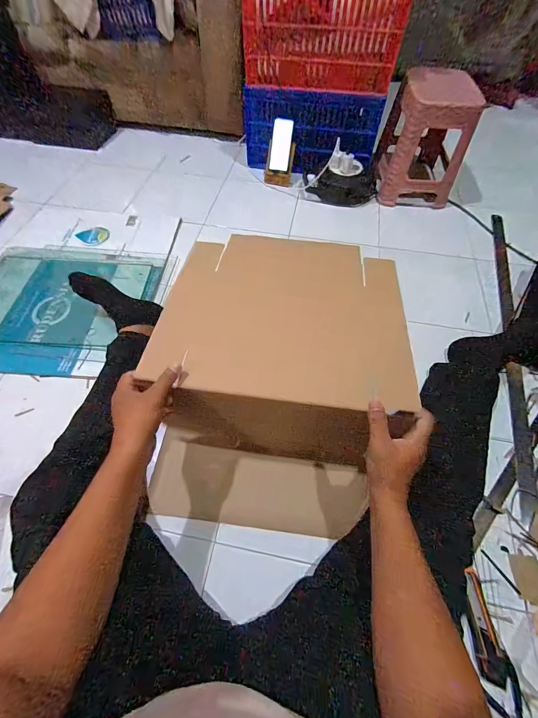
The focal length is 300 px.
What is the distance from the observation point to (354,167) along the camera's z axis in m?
1.00

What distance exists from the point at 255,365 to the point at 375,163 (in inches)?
34.01

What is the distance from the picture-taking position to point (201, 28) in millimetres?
998

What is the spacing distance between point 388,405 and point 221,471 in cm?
35.2

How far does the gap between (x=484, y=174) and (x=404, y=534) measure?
1937 mm

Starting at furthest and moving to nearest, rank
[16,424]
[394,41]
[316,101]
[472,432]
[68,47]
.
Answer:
[68,47], [316,101], [394,41], [16,424], [472,432]

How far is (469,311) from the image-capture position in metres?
0.81

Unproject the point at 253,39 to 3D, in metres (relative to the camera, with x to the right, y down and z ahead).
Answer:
(-0.045, -0.926, 0.872)

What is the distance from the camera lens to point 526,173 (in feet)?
4.60

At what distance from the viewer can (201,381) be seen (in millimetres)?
603

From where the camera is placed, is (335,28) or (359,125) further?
(359,125)

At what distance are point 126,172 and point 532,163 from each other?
5.731ft

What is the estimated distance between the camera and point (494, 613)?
49.4cm

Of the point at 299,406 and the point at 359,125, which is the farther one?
the point at 359,125

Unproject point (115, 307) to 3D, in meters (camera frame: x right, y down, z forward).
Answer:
(-0.392, -0.132, 0.765)

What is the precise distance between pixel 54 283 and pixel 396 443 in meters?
0.91

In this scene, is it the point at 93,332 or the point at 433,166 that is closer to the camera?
the point at 93,332

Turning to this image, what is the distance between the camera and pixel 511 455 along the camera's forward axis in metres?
0.62

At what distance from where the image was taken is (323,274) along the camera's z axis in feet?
2.03

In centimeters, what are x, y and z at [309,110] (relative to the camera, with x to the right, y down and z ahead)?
(13.2, -81.8, 98.8)

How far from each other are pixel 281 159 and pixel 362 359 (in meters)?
0.88

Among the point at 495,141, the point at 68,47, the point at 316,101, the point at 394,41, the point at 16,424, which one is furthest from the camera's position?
the point at 495,141

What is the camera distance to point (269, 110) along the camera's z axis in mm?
996
